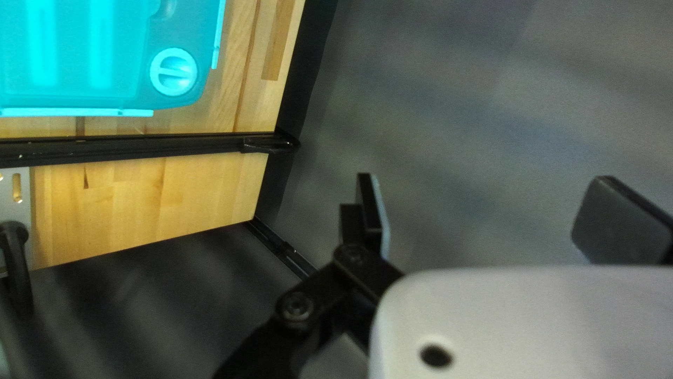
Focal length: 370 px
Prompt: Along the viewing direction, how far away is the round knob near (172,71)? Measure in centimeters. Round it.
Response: Depth: 32 centimeters.

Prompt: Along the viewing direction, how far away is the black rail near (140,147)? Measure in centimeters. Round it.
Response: Depth: 40 centimeters.

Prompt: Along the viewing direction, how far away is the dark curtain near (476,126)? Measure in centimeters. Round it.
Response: Depth: 50 centimeters.

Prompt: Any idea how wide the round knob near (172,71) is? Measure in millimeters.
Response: 40 millimeters or so.

